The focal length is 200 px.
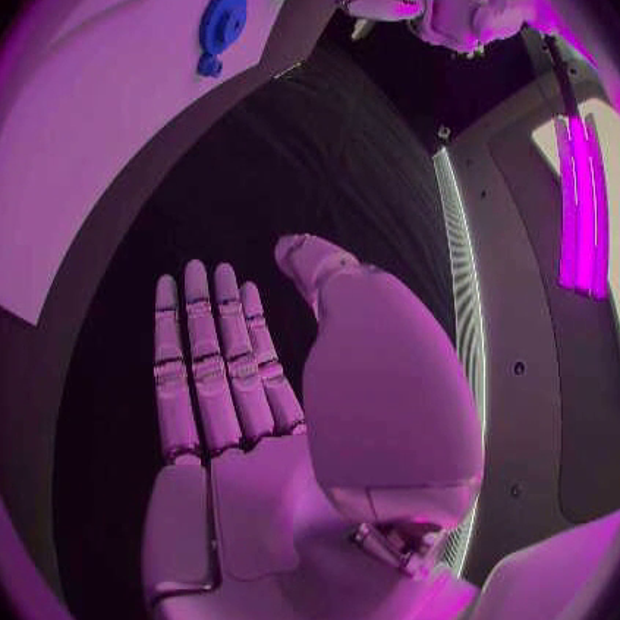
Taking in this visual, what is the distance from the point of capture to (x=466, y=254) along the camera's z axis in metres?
1.471

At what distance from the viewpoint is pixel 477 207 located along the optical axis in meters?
1.492

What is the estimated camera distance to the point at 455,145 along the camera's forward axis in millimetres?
1877

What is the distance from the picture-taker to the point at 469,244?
1504 mm

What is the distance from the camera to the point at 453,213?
1624 millimetres

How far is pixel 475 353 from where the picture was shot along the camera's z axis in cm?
120.8
